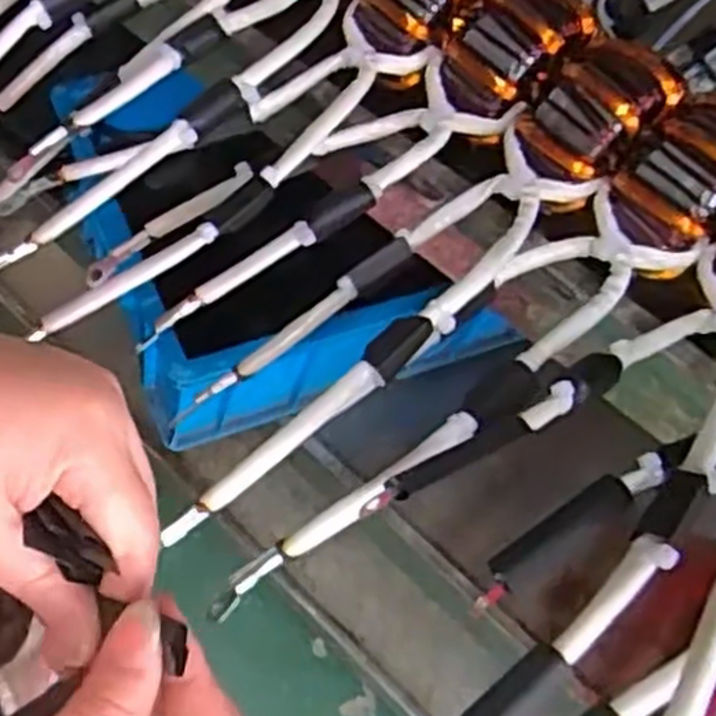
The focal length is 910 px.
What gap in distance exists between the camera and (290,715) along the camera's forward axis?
1.242m

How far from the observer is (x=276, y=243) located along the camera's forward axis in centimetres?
42.0

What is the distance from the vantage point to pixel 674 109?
0.417 meters

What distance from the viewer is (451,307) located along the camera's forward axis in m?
0.391

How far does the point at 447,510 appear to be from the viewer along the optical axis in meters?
0.834

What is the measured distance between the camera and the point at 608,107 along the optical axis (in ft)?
1.352

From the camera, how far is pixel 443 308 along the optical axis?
38.9 cm

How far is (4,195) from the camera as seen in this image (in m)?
0.424

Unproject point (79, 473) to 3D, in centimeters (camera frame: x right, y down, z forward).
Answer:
(-8.2, 3.4, 26.0)

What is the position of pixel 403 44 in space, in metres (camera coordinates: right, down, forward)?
(0.021, -0.153, 0.442)

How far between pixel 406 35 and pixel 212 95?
98mm

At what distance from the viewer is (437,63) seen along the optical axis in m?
0.449

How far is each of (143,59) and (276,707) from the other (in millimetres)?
1009

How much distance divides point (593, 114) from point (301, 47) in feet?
0.459

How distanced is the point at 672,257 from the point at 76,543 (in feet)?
0.936

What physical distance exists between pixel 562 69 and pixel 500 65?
0.028m

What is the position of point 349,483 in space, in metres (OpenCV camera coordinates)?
(-0.012, 0.106, 0.820)
